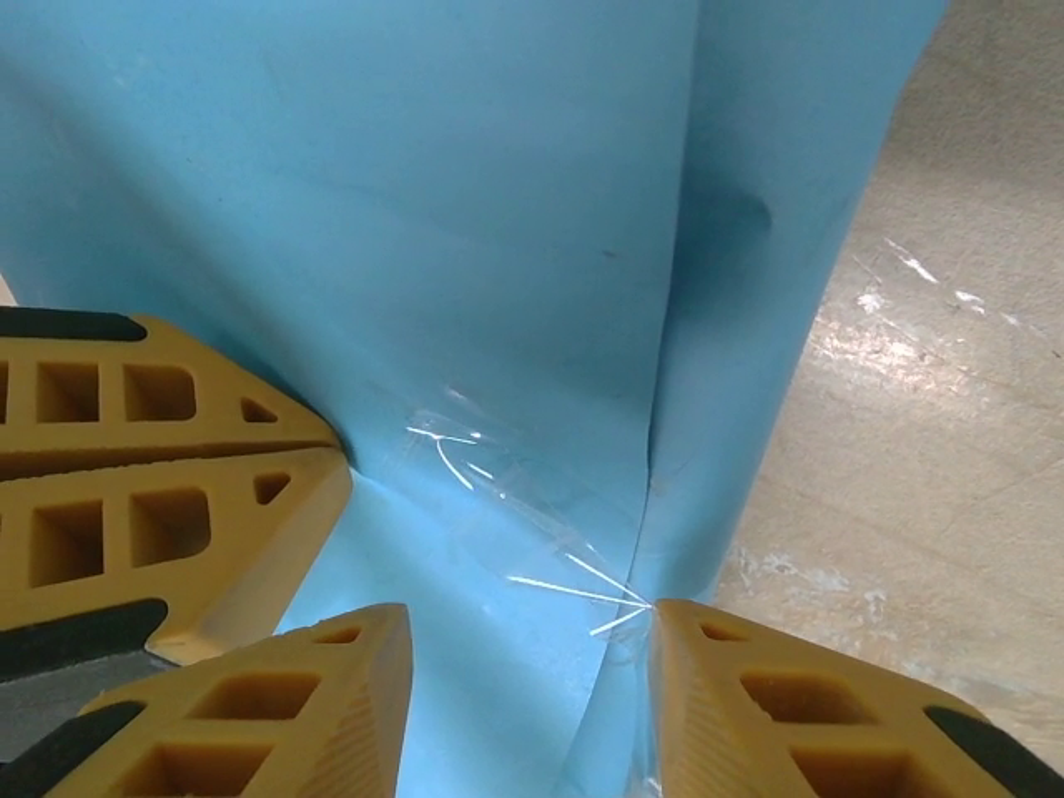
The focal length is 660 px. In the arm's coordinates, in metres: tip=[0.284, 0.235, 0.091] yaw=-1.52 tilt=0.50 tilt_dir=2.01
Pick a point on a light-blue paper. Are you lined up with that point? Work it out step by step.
Light-blue paper: pixel (544, 225)
Going straight down, the gripper lands at: (559, 585)
Gap right in the picture: about -0.001 m
Gap up in the picture: about 0.059 m
Picture right, in the arm's axes = (cos(yaw), sin(yaw)) = (cos(-1.52), sin(-1.52)) = (0.051, -0.999)
Picture up, in the arm's axes = (-sin(yaw), cos(yaw)) = (0.999, 0.051)
Move = gap right * picture right + gap up * picture up = -0.001 * (0.051, -0.999) + 0.059 * (0.999, 0.051) = (0.059, 0.004) m
New position = tip + move = (0.284, 0.235) + (0.059, 0.004) = (0.343, 0.239) m
Distance to move = sqrt(0.059^2 + 0.004^2) = 0.059 m
Lined up (within 0.02 m)? 0.059 >= 0.02, so no
